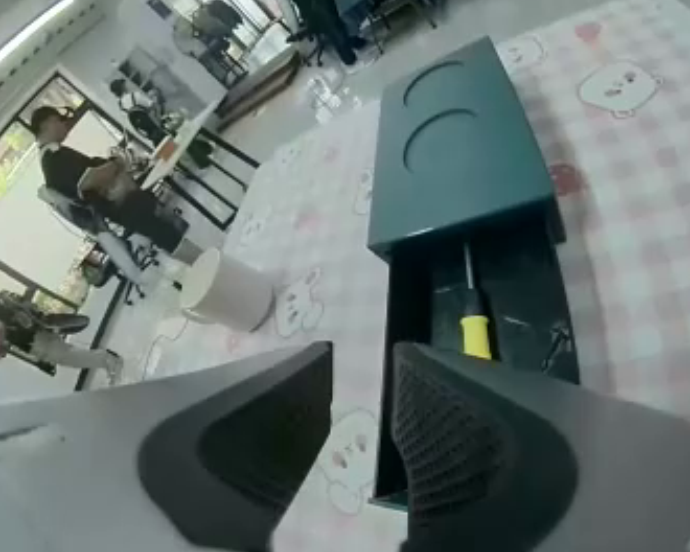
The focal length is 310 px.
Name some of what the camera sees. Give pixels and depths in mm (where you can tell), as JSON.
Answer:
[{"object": "yellow-handled screwdriver", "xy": [475, 329]}, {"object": "dark green container", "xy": [458, 159], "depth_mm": 235}, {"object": "small cream cup", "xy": [220, 287], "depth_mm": 362}]

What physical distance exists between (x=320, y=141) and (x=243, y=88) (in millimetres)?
4640

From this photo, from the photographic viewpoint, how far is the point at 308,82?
304.5 centimetres

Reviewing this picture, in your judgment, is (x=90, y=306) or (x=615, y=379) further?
(x=90, y=306)

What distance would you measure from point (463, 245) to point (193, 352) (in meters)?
0.453

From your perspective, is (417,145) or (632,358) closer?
(632,358)

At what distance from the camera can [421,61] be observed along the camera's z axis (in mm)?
1853

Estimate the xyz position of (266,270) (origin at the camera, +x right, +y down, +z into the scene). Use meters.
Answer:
(-0.115, -0.006, 0.468)

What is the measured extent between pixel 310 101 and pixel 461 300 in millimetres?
3062

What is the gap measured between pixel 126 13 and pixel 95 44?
2.665 ft

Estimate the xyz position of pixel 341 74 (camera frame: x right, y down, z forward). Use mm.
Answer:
(-51, -1886, 2591)

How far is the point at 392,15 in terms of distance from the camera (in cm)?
245.2

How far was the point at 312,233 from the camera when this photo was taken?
0.434m

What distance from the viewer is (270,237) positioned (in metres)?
0.501

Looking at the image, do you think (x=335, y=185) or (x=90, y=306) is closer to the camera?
(x=335, y=185)

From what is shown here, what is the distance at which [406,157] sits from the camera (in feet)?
0.904

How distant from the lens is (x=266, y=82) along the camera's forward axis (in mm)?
3676

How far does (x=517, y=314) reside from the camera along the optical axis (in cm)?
22.3
